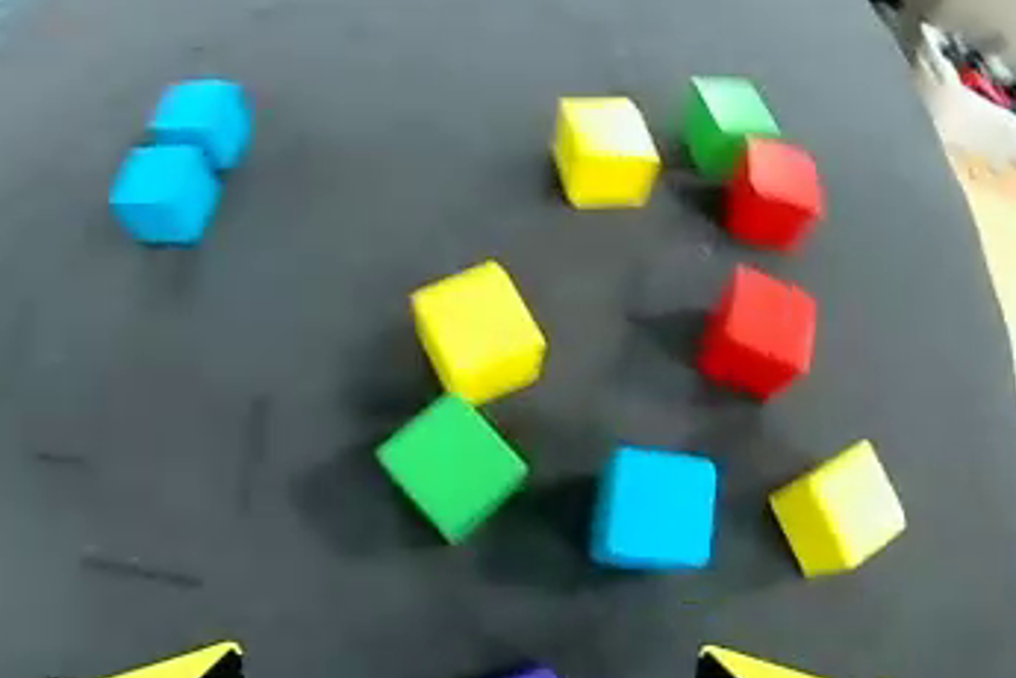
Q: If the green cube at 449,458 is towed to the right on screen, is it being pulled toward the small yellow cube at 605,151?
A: yes
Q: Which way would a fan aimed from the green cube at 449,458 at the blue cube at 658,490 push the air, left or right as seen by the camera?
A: right
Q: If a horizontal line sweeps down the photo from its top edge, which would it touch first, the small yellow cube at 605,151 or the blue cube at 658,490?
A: the small yellow cube
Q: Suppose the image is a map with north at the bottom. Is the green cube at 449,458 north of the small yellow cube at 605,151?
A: yes
